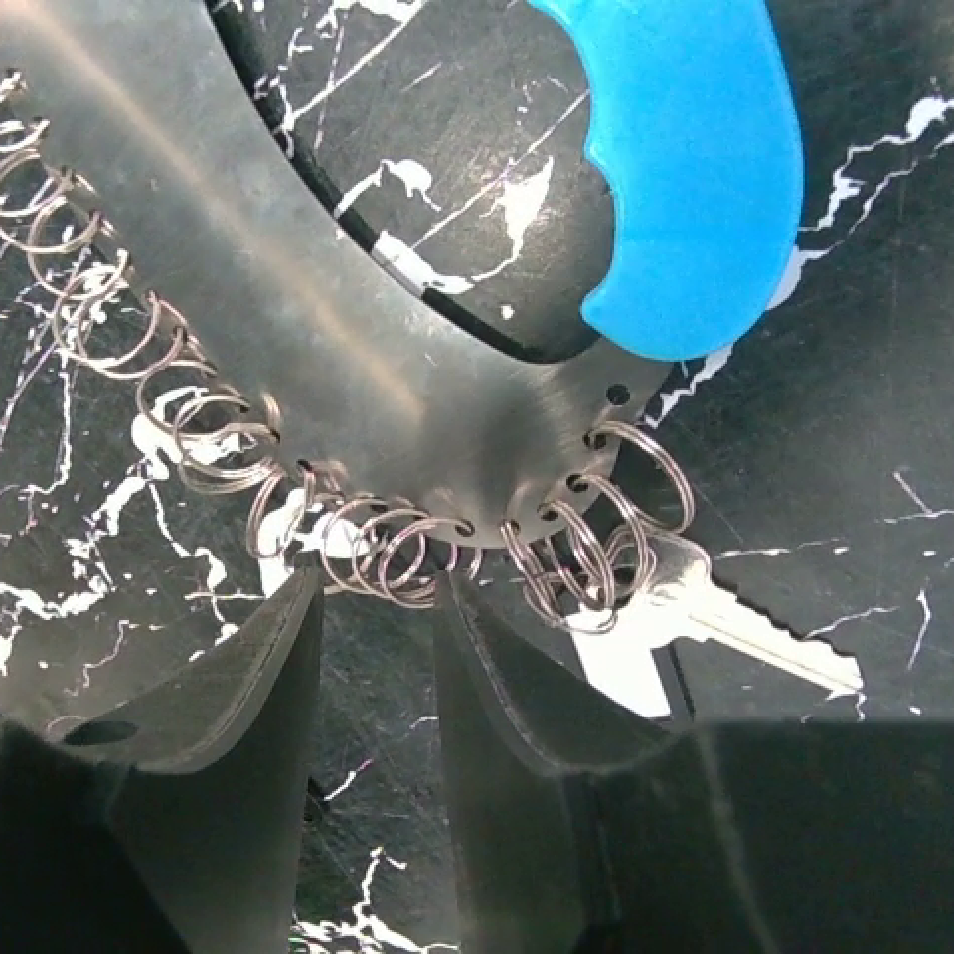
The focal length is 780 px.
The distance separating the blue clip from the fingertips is 9 cm.
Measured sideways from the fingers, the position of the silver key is 6 cm right.
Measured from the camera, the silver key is 15 cm away.
